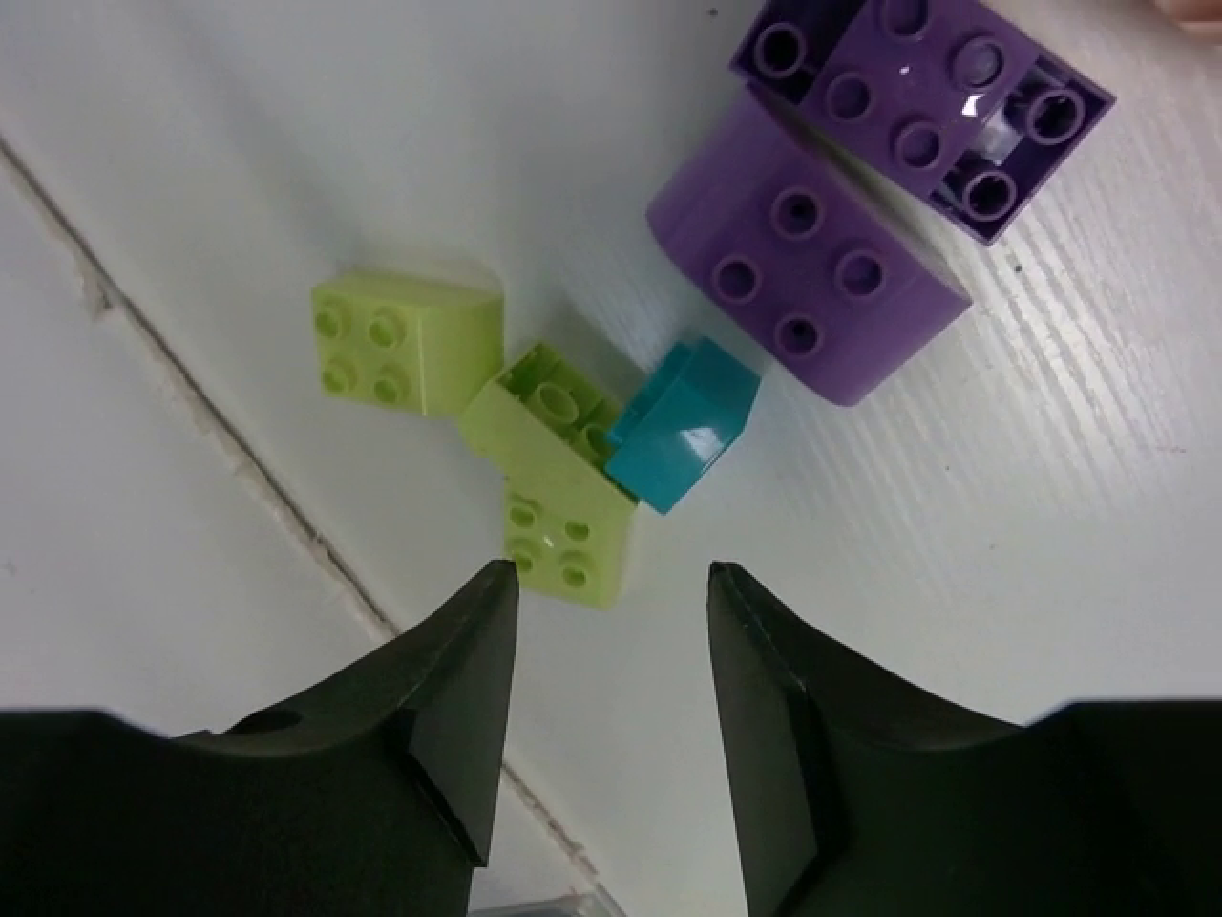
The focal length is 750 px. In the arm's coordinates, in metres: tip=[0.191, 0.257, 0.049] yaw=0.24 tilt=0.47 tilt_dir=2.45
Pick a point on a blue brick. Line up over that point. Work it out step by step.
Blue brick: pixel (690, 411)
Going straight down, the gripper lands at: (656, 489)
Offset right in the picture ≈ 0.007 m
Offset up in the picture ≈ 0.021 m
Picture right, in the arm's axes = (cos(yaw), sin(yaw)) = (cos(0.24), sin(0.24)) = (0.971, 0.238)
Picture up, in the arm's axes = (-sin(yaw), cos(yaw)) = (-0.238, 0.971)
Move = offset right · picture right + offset up · picture up = 0.007 · (0.971, 0.238) + 0.021 · (-0.238, 0.971) = (0.002, 0.022) m
Goal = tip + move = (0.191, 0.257) + (0.002, 0.022) = (0.193, 0.279) m
Distance to move = √(0.002² + 0.022²) = 0.022 m
Lined up before moving (within 0.02 m)? 0.022 ≥ 0.02, so no
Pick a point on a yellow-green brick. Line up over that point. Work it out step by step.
Yellow-green brick: pixel (405, 342)
Going straight down, the gripper lands at: (656, 489)
Offset right in the picture ≈ -0.071 m
Offset up in the picture ≈ 0.027 m
Picture right, in the arm's axes = (cos(yaw), sin(yaw)) = (cos(0.24), sin(0.24)) = (0.971, 0.238)
Picture up, in the arm's axes = (-sin(yaw), cos(yaw)) = (-0.238, 0.971)
Move = offset right · picture right + offset up · picture up = -0.071 · (0.971, 0.238) + 0.027 · (-0.238, 0.971) = (-0.075, 0.009) m
Goal = tip + move = (0.191, 0.257) + (-0.075, 0.009) = (0.116, 0.266) m
Distance to move = √((-0.075)² + 0.009²) = 0.076 m
Lined up before moving (within 0.02 m)? 0.076 ≥ 0.02, so no
